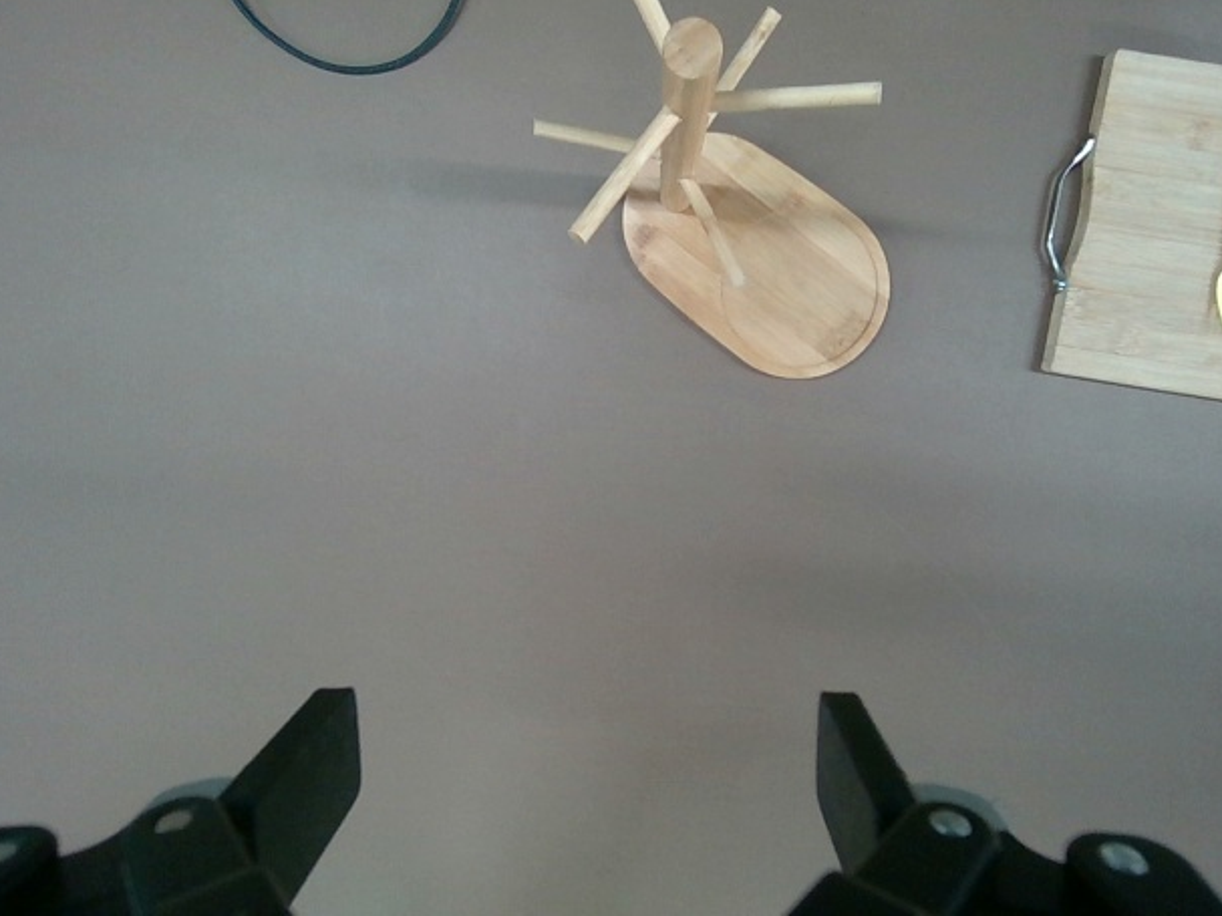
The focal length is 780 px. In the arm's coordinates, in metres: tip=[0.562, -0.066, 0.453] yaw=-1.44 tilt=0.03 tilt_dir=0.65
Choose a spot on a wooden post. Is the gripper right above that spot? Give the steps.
Wooden post: pixel (691, 49)
Going straight down, the gripper lands at: (634, 485)
Offset right in the image ~ 0.034 m
Offset up in the image ~ 0.209 m
Image right, in the arm's axes = (cos(yaw), sin(yaw)) = (cos(-1.44), sin(-1.44)) = (0.130, -0.991)
Image up, in the arm's axes = (-sin(yaw), cos(yaw)) = (0.991, 0.130)
Move = offset right * image right + offset up * image up = 0.034 * (0.130, -0.991) + 0.209 * (0.991, 0.130) = (0.212, -0.007) m
New position = tip + move = (0.562, -0.066) + (0.212, -0.007) = (0.774, -0.073) m
Length of the move = sqrt(0.212**2 + (-0.007)**2) = 0.212 m
Lined up (within 0.02 m)? 0.212 >= 0.02, so no
